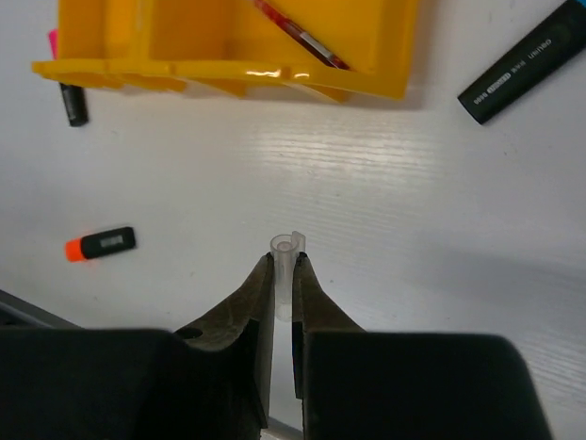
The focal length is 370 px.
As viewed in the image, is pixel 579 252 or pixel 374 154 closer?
pixel 579 252

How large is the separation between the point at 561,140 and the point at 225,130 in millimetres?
247

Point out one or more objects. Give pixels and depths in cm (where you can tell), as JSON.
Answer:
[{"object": "small clear pen cap", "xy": [284, 252]}, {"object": "red pen", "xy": [298, 31], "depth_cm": 27.3}, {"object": "black marker", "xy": [524, 64], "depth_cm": 20.4}, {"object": "pink-capped marker", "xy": [72, 97], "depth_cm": 40.8}]

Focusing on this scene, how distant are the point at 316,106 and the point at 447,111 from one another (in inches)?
3.76

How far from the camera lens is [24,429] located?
0.097 feet

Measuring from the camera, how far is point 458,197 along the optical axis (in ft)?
0.79

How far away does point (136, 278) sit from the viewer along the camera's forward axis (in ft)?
1.31

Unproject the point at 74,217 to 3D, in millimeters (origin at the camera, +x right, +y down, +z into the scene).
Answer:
(-261, -3, 444)

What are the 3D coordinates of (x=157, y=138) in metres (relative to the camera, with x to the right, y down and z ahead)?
(-0.133, -0.081, 0.366)

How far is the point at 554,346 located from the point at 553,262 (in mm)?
52

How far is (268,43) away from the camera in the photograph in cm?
29.4

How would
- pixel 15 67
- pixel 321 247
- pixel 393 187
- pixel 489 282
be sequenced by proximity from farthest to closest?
pixel 15 67 → pixel 321 247 → pixel 393 187 → pixel 489 282

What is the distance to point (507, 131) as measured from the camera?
8.77 inches

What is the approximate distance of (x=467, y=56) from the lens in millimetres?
229

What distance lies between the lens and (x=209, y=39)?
0.30 meters

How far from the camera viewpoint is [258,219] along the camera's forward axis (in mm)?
317

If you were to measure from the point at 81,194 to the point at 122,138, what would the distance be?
3.83 inches

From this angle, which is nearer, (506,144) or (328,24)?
(506,144)
